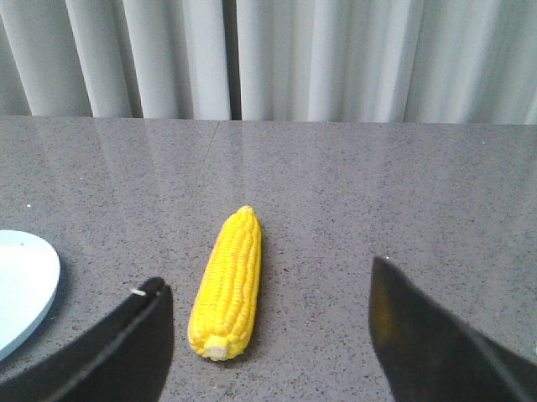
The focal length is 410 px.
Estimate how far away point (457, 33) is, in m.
0.63
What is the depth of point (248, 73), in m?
0.68
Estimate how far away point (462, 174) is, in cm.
56.2
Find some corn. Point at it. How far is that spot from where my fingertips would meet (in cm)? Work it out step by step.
Where the fingertips would meet: pixel (276, 304), depth ≈ 11.7 cm
Corn: pixel (221, 324), depth ≈ 30.4 cm
Forward = object depth − fingertip depth = 30.4 − 11.7 = 18.7 cm
Right of the fingertips ≈ -3.6 cm
Down from the fingertips ≈ 6.6 cm
Distance = √(forward² + right² + down²) = √(18.7² + (-3.6)² + 6.6²) = 20.2 cm
